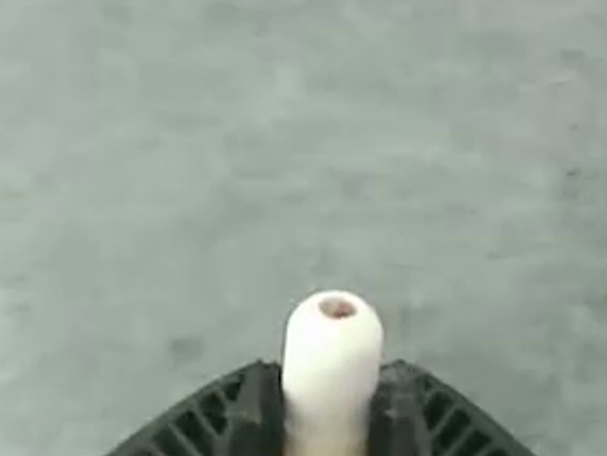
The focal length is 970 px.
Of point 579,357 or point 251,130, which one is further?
point 251,130

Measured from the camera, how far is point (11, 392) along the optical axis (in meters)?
0.313

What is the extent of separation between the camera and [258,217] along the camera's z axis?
297mm

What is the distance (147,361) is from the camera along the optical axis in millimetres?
300

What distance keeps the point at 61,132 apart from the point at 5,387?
82 millimetres

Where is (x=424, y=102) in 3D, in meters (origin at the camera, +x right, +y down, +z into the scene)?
(0.036, -0.037, 0.286)

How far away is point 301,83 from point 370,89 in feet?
0.072

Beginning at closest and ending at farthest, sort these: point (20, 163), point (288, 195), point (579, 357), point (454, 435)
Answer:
point (454, 435), point (579, 357), point (288, 195), point (20, 163)

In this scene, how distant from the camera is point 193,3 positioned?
12.39 inches

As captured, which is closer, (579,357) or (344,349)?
(344,349)

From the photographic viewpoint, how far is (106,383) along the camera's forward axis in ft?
0.995

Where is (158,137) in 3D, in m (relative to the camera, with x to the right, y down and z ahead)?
(-0.045, -0.028, 0.311)

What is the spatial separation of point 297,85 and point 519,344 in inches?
4.07

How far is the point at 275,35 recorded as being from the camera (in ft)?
0.998

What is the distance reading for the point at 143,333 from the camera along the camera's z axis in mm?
302

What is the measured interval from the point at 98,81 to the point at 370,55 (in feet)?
0.295

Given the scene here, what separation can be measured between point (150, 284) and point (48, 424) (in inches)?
2.08

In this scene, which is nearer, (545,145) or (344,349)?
(344,349)

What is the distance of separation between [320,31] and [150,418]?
0.419 feet

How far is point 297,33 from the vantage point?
0.302m

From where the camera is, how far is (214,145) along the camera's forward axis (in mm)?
305

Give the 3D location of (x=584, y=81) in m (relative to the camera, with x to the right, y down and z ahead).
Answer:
(0.080, -0.042, 0.272)

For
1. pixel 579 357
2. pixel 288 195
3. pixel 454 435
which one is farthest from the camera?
pixel 288 195
